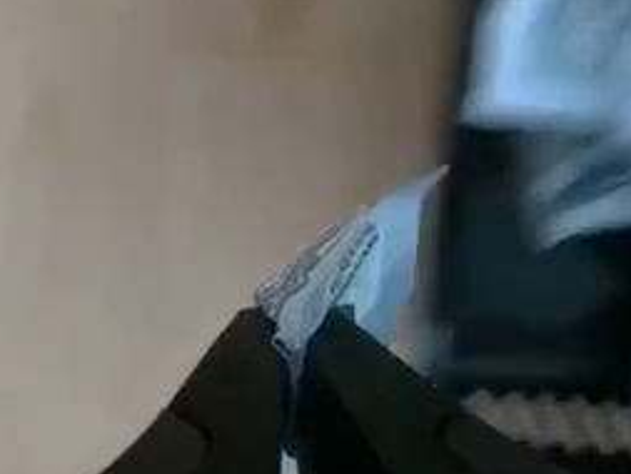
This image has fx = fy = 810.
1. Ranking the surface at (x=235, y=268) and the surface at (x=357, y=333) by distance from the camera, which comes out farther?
the surface at (x=235, y=268)
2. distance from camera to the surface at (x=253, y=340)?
about 9.3 cm
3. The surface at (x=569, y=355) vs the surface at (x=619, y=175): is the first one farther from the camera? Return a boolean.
true
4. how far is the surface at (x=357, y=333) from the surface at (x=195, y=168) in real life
about 8.8 cm
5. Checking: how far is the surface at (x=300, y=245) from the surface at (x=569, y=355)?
about 6.4 cm
